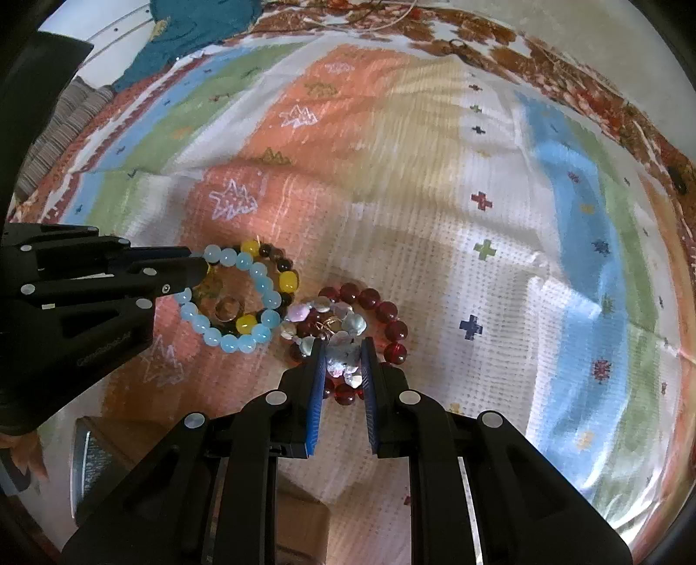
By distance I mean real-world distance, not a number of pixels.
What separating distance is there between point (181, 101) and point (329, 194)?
0.336 metres

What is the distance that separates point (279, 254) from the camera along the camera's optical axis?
174 mm

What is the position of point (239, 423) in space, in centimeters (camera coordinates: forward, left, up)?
(6.4, 3.1, -3.9)

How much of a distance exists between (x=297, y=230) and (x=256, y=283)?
0.153 ft

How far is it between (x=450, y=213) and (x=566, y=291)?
0.110 m

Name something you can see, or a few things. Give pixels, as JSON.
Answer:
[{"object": "shell-bead bracelet", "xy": [344, 363]}, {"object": "cardboard box", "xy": [300, 526]}, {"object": "red bracelet", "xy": [383, 307]}, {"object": "small ring", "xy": [227, 307]}, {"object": "blue bracelet", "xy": [261, 283]}]

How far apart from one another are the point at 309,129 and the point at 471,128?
17.2 cm

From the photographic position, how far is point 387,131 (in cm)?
22.4

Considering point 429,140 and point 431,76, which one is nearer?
point 429,140

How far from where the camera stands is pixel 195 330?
0.151m

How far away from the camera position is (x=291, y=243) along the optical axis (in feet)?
0.595

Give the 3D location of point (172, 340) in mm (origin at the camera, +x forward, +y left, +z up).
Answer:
(153, 120, -39)

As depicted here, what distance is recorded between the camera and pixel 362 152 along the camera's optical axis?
0.212 metres

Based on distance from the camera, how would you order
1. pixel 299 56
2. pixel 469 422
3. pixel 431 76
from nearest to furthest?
pixel 469 422 < pixel 431 76 < pixel 299 56

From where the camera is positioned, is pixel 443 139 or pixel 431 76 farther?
pixel 431 76

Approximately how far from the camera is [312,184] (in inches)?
7.15

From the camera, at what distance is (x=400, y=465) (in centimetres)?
12.4

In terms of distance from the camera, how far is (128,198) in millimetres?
190
